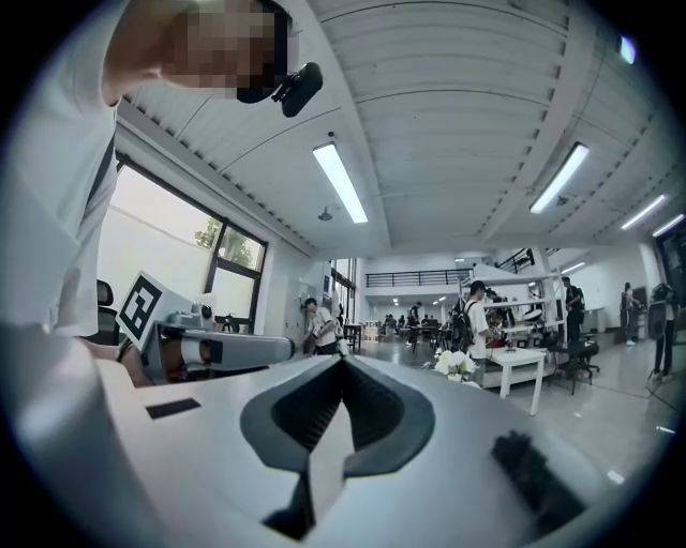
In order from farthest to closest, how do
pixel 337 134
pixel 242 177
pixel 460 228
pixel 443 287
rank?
pixel 443 287 > pixel 460 228 > pixel 242 177 > pixel 337 134

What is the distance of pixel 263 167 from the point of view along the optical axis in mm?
1673

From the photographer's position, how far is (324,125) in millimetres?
1213

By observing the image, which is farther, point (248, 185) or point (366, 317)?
point (366, 317)

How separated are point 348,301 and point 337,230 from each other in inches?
89.03

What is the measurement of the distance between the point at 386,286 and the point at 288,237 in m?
3.255

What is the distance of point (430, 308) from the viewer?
485.9 centimetres

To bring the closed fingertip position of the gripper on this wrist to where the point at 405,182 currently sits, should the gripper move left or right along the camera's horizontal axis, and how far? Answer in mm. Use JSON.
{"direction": "right", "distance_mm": 792}

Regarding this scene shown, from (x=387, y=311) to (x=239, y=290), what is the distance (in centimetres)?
412.5

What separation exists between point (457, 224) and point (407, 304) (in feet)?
9.630

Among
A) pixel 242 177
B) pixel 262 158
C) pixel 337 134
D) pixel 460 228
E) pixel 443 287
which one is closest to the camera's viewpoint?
pixel 337 134

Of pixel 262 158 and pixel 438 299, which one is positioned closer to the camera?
pixel 262 158

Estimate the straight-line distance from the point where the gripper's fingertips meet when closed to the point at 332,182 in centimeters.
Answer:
172.3

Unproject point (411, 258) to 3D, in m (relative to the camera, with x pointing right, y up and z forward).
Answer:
(2.102, 0.521, 4.922)

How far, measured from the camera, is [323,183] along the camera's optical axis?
77.31 inches

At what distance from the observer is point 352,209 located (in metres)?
1.927

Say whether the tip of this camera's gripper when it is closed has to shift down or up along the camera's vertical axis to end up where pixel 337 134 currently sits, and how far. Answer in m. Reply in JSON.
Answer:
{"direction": "up", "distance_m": 1.448}

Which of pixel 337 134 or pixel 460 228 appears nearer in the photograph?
pixel 337 134

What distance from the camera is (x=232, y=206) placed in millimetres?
2002

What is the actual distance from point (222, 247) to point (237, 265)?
39.2cm

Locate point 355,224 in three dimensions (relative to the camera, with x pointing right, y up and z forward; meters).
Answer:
(0.189, 0.937, 2.902)

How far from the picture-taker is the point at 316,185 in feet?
6.585

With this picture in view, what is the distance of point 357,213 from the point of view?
2.007 meters

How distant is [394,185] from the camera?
193.3 cm

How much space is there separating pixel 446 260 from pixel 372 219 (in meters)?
3.413

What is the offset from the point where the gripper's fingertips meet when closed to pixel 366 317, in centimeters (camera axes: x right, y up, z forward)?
(63.7, -123.2, 464.0)

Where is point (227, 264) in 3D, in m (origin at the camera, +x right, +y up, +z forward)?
(-1.866, 0.158, 2.240)
